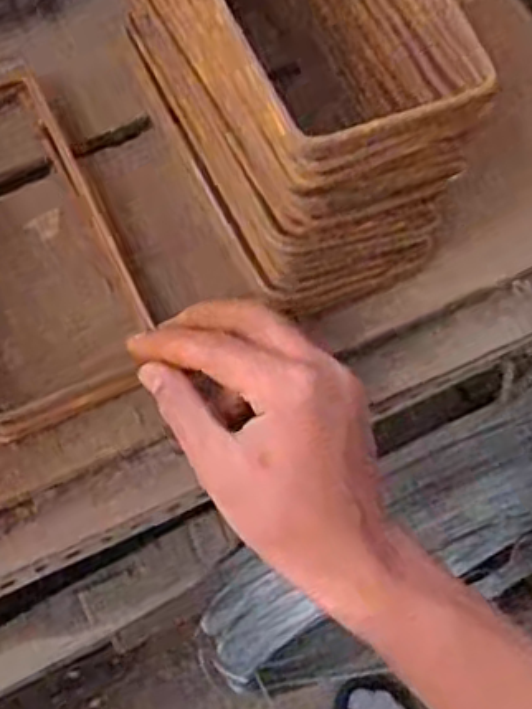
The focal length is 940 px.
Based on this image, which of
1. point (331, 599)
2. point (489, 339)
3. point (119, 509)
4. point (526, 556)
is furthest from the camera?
point (526, 556)

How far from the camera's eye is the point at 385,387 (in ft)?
1.77

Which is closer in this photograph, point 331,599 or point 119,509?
point 331,599

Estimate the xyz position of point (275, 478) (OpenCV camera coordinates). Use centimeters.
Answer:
(0.3, 5.3, 40.7)

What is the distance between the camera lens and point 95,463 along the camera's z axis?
1.553ft

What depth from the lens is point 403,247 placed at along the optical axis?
19.26 inches

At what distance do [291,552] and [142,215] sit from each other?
8.49 inches

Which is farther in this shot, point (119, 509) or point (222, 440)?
point (119, 509)

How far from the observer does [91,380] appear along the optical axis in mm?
468

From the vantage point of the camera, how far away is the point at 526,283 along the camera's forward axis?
1.782 ft

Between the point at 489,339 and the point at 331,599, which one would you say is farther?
the point at 489,339

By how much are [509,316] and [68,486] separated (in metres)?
0.26

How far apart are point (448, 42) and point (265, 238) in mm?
118

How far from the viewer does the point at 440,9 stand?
423 mm

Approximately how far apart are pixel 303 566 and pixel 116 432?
120 mm

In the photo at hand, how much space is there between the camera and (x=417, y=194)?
453mm

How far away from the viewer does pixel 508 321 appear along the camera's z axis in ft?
1.77

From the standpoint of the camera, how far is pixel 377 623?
16.30 inches

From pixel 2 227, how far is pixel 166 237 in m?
0.09

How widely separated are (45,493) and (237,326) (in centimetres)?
13.2

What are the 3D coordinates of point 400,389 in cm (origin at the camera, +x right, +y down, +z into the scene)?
(7.3, 1.9, 54.2)

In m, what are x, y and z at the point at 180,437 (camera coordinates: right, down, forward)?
(-0.041, 0.039, 0.440)

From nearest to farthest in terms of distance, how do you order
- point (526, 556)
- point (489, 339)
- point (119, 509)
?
point (119, 509), point (489, 339), point (526, 556)
